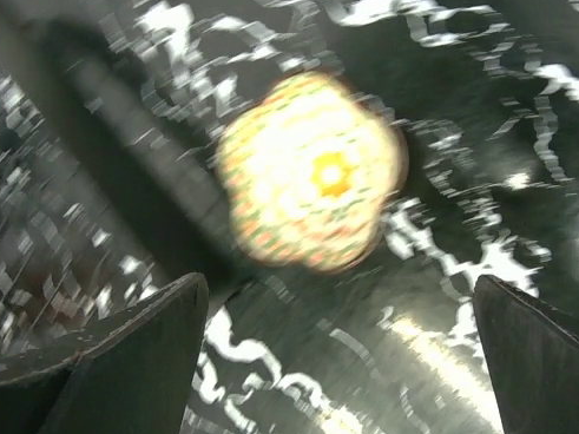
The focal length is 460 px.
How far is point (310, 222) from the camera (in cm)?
26.3
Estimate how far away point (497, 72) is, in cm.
22.6
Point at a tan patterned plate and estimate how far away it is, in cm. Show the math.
Pixel: (310, 163)
Edges: (246, 252), (366, 108)
Size in the image = √((366 - 246)² + (252 - 108)²) = 187 px
Real size ≈ 9.8 cm
Depth = focal length · real size / size in the image = 460 · 9.8 / 187 = 24.1 cm
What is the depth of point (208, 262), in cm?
26.0
